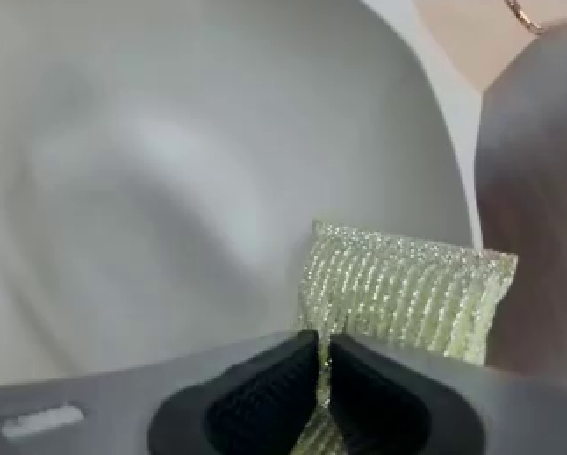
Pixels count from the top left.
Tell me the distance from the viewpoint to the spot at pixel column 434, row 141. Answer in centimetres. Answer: Looks like 8 centimetres.
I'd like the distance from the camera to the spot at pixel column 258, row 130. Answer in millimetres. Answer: The depth is 135 millimetres.
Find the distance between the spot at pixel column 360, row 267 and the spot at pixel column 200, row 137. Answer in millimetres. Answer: 115 millimetres
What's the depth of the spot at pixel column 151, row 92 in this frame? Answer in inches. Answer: Looks like 5 inches.
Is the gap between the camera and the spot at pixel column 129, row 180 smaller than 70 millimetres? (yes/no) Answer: no
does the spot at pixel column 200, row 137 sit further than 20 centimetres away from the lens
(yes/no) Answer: no
